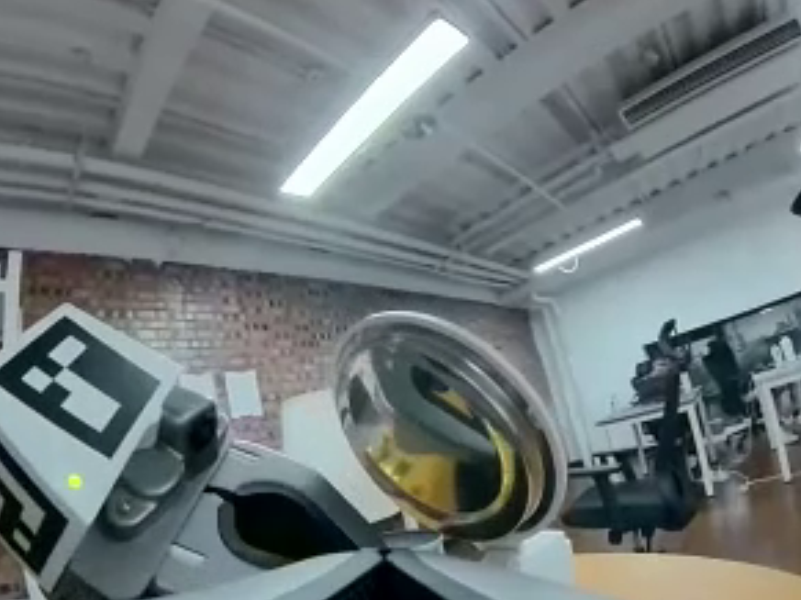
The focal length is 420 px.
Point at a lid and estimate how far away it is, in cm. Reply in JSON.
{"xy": [439, 419], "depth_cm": 18.4}
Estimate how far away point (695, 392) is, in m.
3.18
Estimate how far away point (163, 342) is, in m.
2.31
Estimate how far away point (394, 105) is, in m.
1.68
